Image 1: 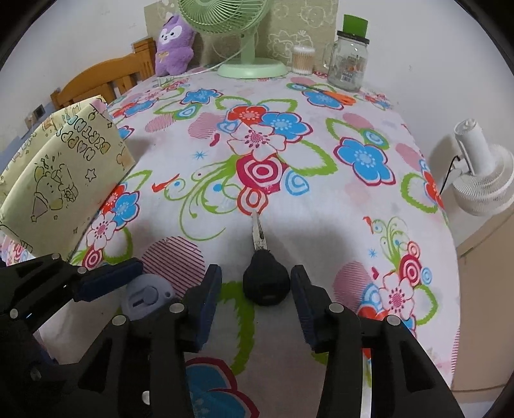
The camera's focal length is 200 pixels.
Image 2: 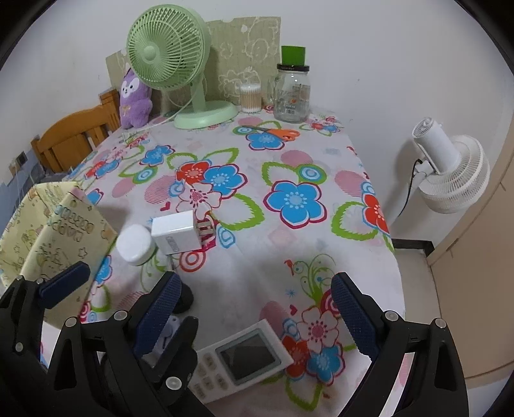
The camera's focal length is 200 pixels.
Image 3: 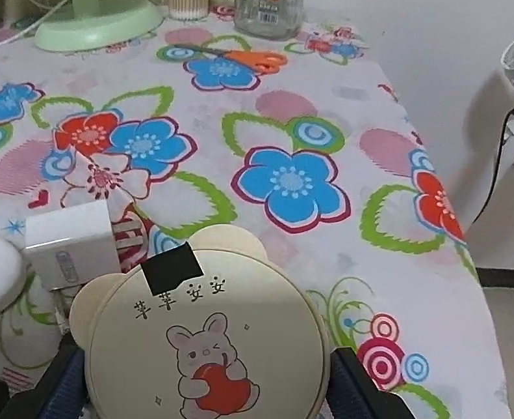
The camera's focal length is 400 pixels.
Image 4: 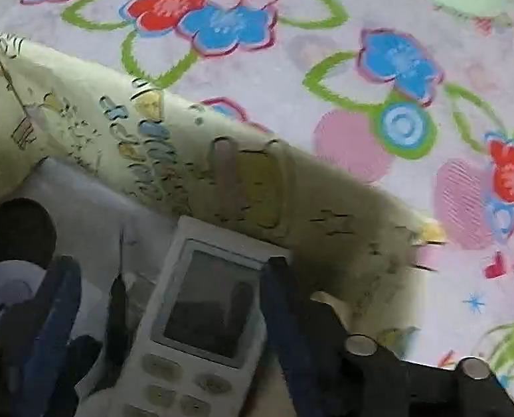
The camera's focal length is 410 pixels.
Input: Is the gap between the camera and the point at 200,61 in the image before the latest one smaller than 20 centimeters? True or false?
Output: false
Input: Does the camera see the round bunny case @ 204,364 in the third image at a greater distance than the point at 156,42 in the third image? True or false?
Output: false
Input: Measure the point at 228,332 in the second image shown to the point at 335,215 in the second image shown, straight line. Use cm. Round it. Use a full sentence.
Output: A straight line from the point at 228,332 in the second image shown to the point at 335,215 in the second image shown would be 18 centimeters long.
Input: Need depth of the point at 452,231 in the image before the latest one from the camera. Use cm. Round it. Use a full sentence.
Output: The point at 452,231 in the image before the latest one is at a depth of 26 centimeters.
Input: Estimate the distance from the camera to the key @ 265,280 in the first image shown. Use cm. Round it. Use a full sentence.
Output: The range from the camera to the key @ 265,280 in the first image shown is 12 centimeters.
